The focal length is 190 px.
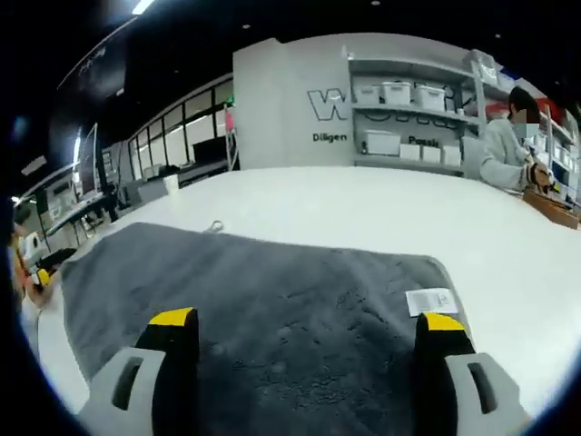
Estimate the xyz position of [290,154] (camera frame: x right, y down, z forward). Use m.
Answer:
(-0.149, -1.026, 2.610)

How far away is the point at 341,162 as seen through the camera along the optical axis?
245.4 cm

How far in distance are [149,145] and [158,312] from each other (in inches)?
253.99

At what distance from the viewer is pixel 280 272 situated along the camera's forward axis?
204mm

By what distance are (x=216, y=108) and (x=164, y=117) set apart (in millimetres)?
2001

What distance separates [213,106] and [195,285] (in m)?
4.19

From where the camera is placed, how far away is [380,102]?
1.64m

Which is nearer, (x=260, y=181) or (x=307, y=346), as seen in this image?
(x=307, y=346)

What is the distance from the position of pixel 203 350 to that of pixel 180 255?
17.0cm

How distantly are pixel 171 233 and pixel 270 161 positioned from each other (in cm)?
255.2

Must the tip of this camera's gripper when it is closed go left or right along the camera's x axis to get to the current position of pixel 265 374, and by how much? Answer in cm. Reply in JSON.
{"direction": "left", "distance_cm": 3.6}

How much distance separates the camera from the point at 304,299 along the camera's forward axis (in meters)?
0.17

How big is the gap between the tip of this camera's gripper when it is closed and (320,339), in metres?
0.03

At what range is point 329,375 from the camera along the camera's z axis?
100 mm

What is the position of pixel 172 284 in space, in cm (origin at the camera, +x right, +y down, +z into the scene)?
(-15.8, 7.1, 18.8)

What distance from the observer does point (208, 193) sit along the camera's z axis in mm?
622

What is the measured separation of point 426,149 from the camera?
169.0 cm

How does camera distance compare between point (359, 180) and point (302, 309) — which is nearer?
point (302, 309)

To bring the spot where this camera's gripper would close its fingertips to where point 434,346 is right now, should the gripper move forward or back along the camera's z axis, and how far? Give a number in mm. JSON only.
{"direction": "back", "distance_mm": 62}

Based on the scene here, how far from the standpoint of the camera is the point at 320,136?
2.39 metres

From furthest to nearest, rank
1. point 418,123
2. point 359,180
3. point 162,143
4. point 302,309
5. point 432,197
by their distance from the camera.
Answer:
point 162,143, point 418,123, point 359,180, point 432,197, point 302,309

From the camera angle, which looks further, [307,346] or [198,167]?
[198,167]

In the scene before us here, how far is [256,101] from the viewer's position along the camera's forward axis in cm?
227.1

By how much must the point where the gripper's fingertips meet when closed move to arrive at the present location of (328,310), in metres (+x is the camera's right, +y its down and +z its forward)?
(0.012, 0.016, 0.025)

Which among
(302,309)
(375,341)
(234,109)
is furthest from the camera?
(234,109)

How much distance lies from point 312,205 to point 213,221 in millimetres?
213

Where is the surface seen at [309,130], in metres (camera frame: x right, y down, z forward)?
(0.106, -1.316, 2.391)
